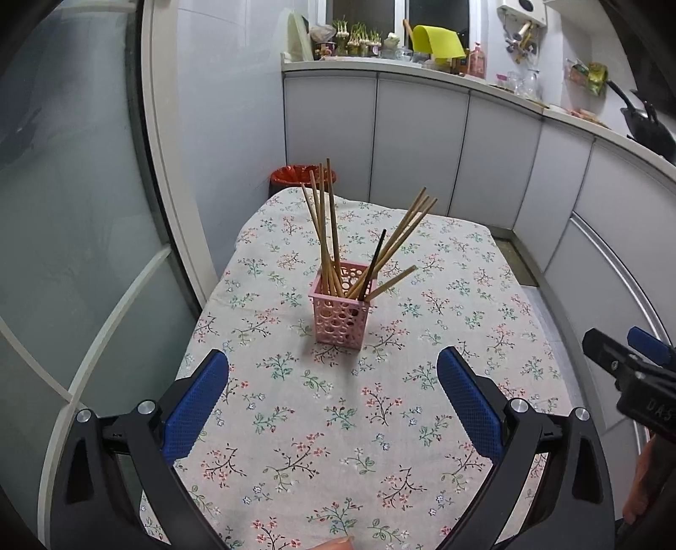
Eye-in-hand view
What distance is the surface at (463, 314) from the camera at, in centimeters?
40.7 cm

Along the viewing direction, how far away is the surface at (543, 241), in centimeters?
85.6 cm

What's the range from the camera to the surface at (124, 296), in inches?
9.6 in

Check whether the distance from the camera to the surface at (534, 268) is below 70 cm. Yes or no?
no

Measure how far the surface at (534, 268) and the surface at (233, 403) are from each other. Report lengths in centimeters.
126.3 cm

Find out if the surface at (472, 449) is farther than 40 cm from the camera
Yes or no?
no

